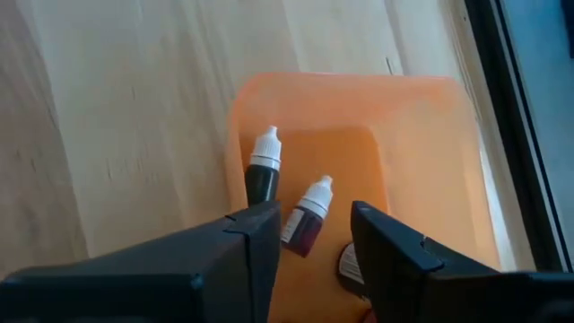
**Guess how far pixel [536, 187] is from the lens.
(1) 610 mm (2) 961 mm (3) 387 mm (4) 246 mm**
4

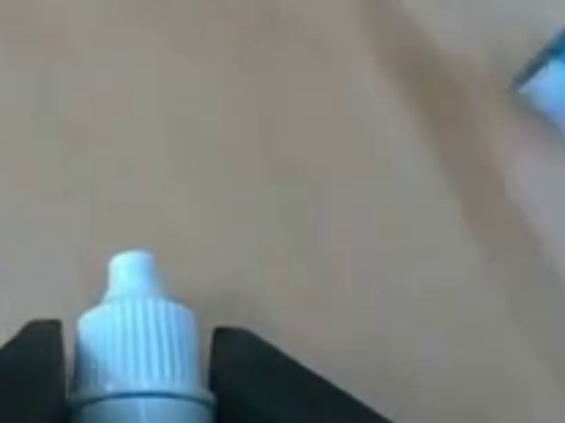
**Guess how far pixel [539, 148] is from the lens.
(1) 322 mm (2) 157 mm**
2

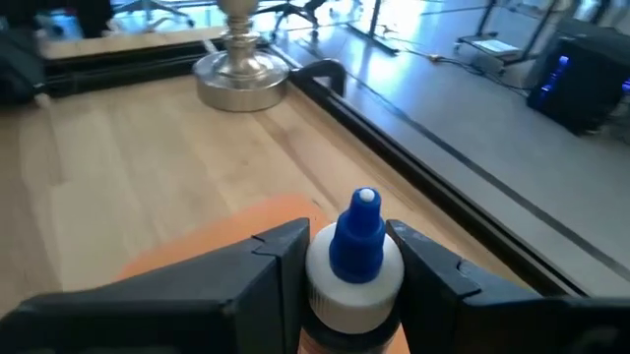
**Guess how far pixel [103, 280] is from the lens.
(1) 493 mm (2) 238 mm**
2

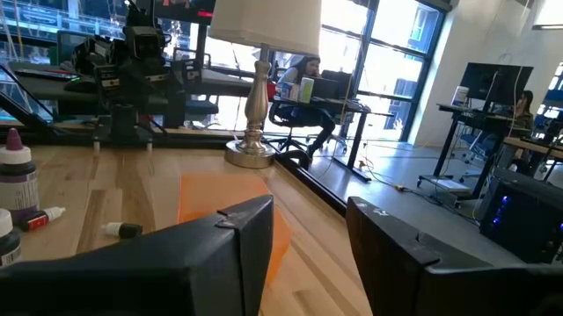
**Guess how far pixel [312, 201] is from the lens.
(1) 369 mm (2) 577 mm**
2

